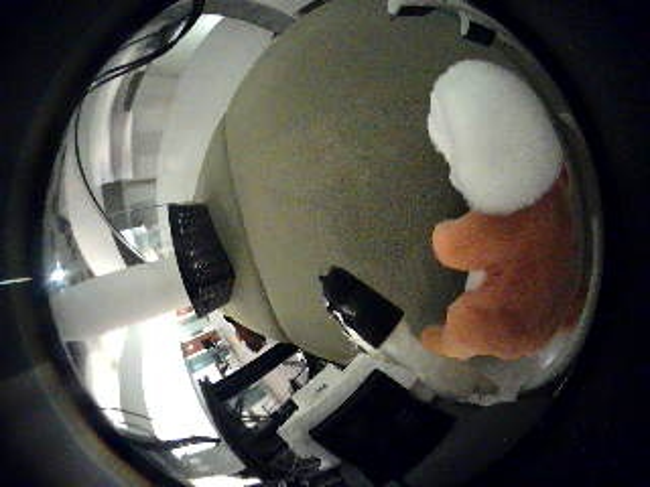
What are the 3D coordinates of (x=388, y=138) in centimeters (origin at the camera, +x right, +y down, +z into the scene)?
(6.2, -9.5, 12.0)

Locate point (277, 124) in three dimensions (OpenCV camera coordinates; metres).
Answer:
(-0.072, -0.184, 0.201)

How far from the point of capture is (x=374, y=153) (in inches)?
5.19

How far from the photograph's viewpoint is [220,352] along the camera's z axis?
4270 mm

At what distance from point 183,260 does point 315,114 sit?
1.438 ft

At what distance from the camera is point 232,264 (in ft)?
1.34

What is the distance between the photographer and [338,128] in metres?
0.15

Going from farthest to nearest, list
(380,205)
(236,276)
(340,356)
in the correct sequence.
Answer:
(236,276) > (340,356) > (380,205)

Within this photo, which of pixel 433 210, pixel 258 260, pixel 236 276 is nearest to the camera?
pixel 433 210

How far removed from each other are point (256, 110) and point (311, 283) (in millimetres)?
340

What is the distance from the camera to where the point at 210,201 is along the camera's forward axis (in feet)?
1.53

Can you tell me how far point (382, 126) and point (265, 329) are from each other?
1.689 ft

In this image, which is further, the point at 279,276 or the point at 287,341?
the point at 287,341

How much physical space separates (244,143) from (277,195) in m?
0.17

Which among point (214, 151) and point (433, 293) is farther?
point (214, 151)

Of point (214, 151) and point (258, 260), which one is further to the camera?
point (214, 151)

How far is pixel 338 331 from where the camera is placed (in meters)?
0.21

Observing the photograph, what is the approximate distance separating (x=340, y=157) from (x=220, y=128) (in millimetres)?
471

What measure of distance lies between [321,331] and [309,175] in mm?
244

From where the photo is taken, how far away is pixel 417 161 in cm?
11.0

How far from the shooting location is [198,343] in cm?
496.7

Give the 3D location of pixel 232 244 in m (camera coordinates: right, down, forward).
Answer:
(-0.246, 0.011, 0.383)

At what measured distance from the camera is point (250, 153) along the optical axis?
0.845ft
